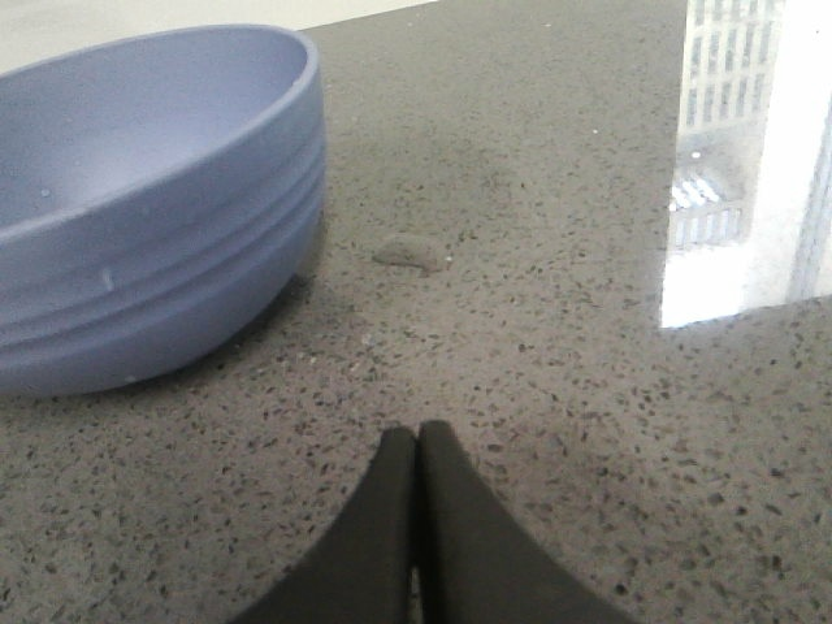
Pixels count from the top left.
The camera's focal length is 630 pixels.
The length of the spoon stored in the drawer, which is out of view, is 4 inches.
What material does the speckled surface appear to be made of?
Polished stone or terrazzo
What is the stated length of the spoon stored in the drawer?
4 inches
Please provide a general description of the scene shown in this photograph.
A periwinkle-blue bowl with ridges around its outside rests on a speckled, glossy grey-brown surface at the left. Bright light is reflected in the surface at the upper right, and a small, pale, flattish item or mark is visible near the bowl. The dark tips of a gripper appear at the bottom of the view.
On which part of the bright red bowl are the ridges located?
The bowl is not red but periwinkle blue, and the ridges are on its outer side.
The gripper should point straight at the lighter blue ribbed bowl seen at (x=150, y=209). How far must it move in each in-plane direction? [centimetres] No need to be exact. Spell it out.
six centimetres left / four centimetres up
